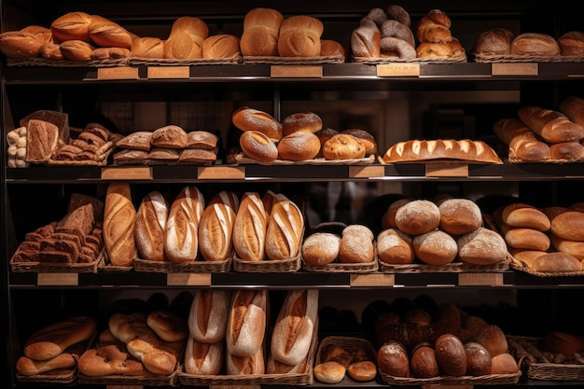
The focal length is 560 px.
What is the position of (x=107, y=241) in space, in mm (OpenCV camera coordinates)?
(-902, 228, 2766)

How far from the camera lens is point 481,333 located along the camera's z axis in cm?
279

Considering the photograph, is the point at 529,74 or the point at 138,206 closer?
the point at 529,74

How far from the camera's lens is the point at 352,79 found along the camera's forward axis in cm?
265

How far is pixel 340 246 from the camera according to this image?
274 centimetres

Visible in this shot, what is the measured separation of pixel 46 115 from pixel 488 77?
7.08 ft

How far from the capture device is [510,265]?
2.76m

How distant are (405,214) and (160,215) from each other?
1195mm

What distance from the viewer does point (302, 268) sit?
2.79 m

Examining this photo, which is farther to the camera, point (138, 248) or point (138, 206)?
point (138, 206)

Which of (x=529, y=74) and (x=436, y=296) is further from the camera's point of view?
(x=436, y=296)

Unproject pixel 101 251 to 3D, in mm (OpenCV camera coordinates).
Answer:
(-940, 280, 2783)

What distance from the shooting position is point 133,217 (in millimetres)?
2824

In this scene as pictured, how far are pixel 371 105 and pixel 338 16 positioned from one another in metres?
0.54

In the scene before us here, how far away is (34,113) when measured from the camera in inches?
111

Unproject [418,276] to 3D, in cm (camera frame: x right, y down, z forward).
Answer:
(60, 39, 266)

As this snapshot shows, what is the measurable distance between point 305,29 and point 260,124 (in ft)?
1.65

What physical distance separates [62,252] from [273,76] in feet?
4.27

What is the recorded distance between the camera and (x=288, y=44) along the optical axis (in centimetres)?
266

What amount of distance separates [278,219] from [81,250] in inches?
37.8

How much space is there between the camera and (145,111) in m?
3.22
